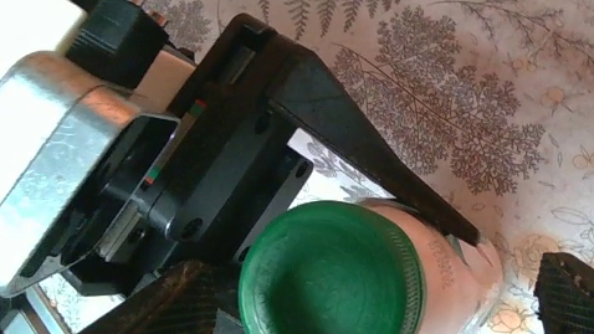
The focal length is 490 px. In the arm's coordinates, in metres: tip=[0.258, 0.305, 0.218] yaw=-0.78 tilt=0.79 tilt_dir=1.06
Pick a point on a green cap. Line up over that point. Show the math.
Green cap: at (331, 292)
Where the gripper would land: (384, 279)
Offset right in the picture ≈ -0.012 m
Offset up in the picture ≈ -0.002 m
Picture right, in the arm's axes = (cos(yaw), sin(yaw)) = (cos(-0.78), sin(-0.78)) = (0.711, -0.703)
Picture up, in the arm's axes = (-sin(yaw), cos(yaw)) = (0.703, 0.711)
Move = offset right * picture right + offset up * picture up = -0.012 * (0.711, -0.703) + (-0.002) * (0.703, 0.711) = (-0.010, 0.007) m
New position = tip + move = (0.258, 0.305) + (-0.010, 0.007) = (0.248, 0.312) m
Distance to move = sqrt((-0.010)^2 + 0.007^2) = 0.012 m
Lined up already (within 0.02 m)? 0.012 < 0.02, so yes
